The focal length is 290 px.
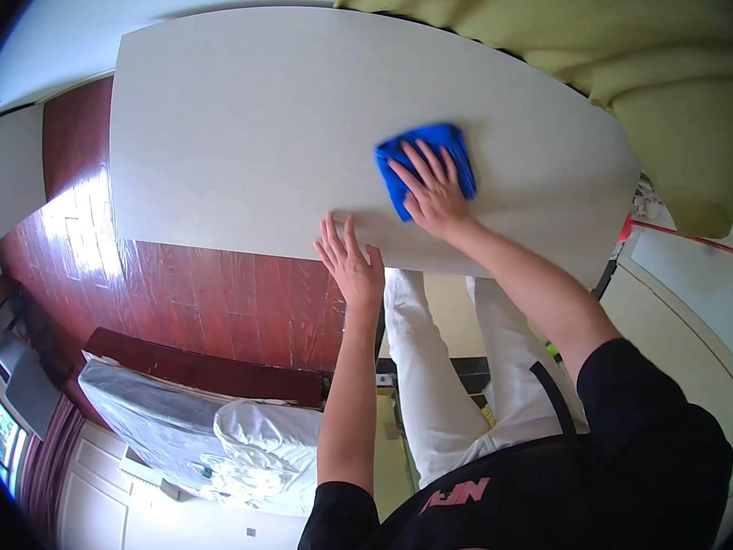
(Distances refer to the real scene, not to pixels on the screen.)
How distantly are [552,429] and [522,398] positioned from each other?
101mm

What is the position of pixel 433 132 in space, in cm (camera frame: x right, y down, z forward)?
(10.3, -22.4, 40.2)

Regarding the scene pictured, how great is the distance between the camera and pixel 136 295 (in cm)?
110.6

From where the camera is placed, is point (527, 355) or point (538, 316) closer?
point (538, 316)

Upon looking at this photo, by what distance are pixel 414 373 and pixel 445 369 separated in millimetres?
70

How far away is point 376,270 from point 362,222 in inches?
3.67

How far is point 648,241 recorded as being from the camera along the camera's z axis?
3.282ft

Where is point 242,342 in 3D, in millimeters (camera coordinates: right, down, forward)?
(-605, 329, 1277)

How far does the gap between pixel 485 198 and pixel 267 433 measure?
116.3 cm

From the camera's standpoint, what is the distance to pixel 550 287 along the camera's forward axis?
291 millimetres

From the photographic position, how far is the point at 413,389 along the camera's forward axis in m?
0.540

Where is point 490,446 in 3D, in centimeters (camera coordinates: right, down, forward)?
(20.9, 30.1, 39.7)

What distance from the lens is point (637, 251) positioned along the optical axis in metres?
1.086

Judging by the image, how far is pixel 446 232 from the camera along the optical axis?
1.464 feet

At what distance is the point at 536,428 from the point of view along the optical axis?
0.374m

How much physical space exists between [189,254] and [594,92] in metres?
1.359

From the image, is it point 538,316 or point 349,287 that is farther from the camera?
point 349,287

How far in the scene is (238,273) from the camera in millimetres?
1088

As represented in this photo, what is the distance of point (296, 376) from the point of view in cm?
134.9

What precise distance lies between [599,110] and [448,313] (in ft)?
2.875
